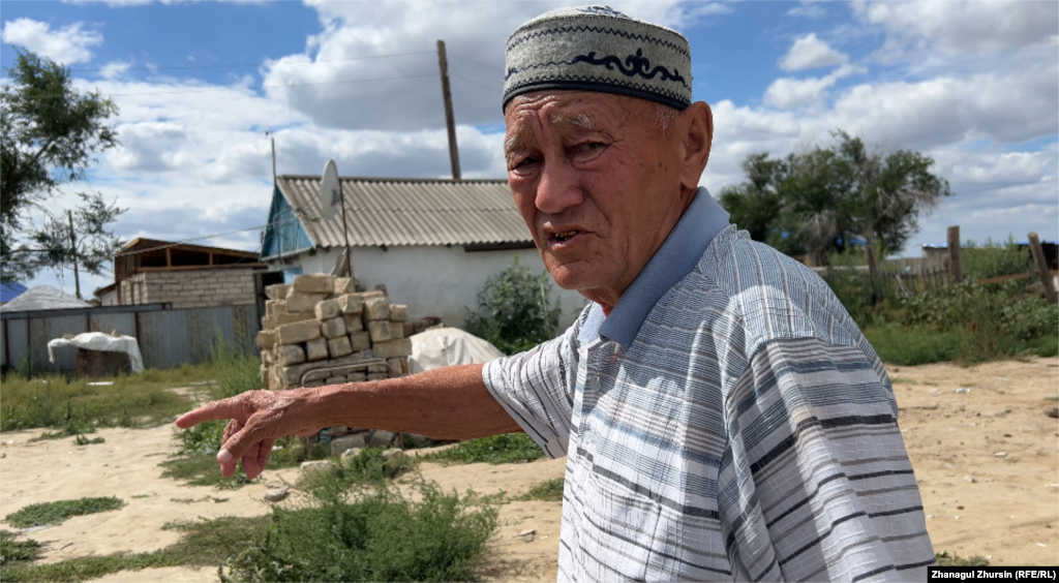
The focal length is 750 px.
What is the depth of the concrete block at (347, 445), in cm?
845.3
